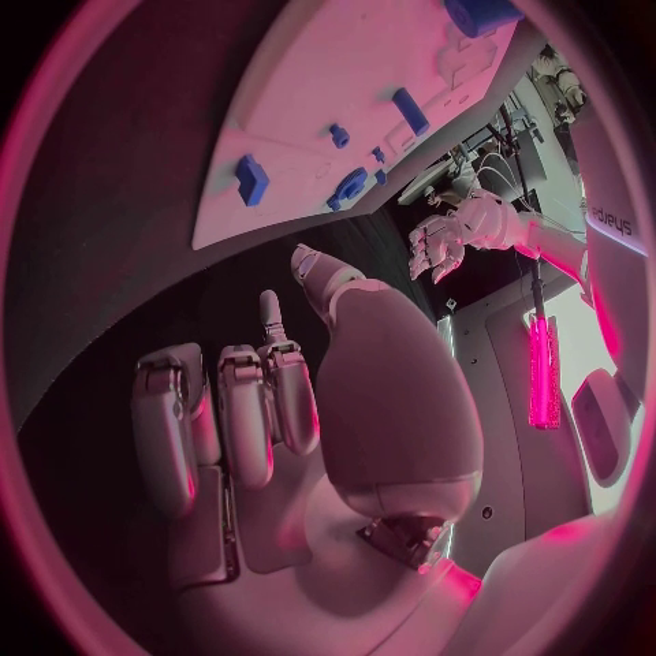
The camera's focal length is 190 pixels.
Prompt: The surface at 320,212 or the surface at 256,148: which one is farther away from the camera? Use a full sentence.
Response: Checking the surface at 320,212 against the surface at 256,148, the farther from the camera turns out to be the surface at 320,212.

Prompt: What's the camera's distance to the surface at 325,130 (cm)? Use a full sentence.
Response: The camera sees the surface at 325,130 at a depth of 12.6 cm.

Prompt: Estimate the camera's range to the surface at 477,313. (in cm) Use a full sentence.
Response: The surface at 477,313 appears at a camera distance of 215.3 cm.

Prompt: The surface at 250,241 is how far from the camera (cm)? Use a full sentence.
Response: The surface at 250,241 appears at a camera distance of 25.3 cm.

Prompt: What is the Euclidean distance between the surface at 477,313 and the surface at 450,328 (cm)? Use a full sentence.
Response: A string stretched from the surface at 477,313 to the surface at 450,328 would measure 49.6 cm.

